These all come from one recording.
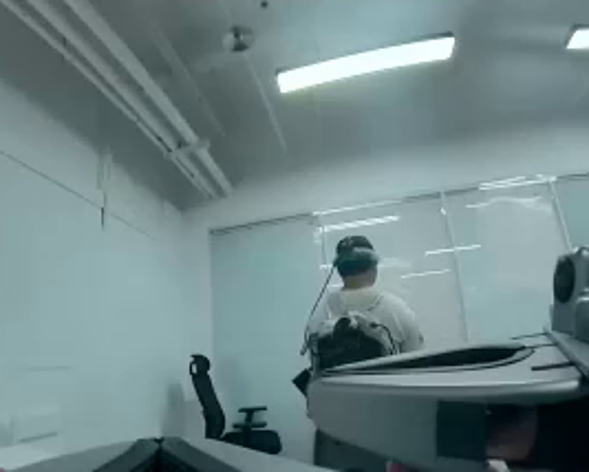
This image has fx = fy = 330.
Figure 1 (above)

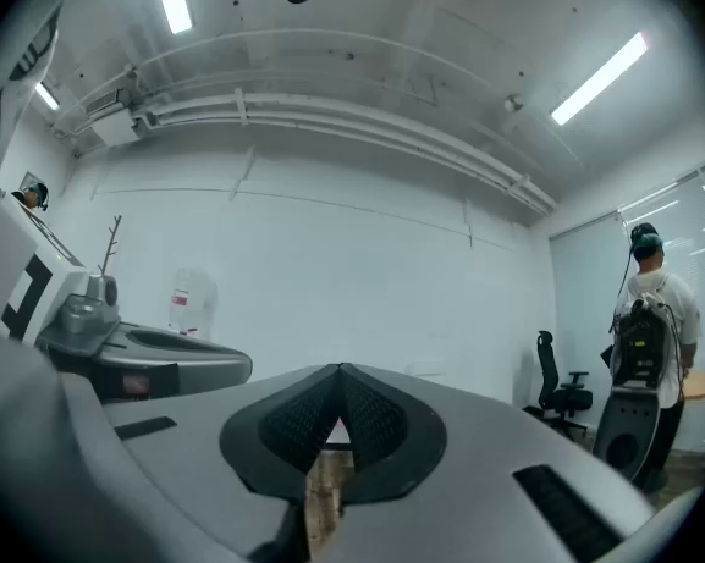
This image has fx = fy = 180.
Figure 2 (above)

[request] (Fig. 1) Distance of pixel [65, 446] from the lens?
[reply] Approx. 1.17 m.
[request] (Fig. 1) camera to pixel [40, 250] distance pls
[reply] Approx. 1.30 m.
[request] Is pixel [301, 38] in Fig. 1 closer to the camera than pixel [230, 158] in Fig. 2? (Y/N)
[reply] N.
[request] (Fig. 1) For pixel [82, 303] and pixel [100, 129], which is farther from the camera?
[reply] Pixel [100, 129].
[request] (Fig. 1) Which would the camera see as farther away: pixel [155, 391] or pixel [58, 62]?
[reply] Pixel [155, 391].
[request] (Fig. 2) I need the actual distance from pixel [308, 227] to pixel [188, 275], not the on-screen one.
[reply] Approx. 0.95 m.
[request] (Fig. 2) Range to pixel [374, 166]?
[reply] Approx. 1.67 m.
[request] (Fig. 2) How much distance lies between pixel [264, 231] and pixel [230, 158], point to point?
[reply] Approx. 0.93 m.
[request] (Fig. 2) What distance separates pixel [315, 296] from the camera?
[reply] Approx. 1.35 m.
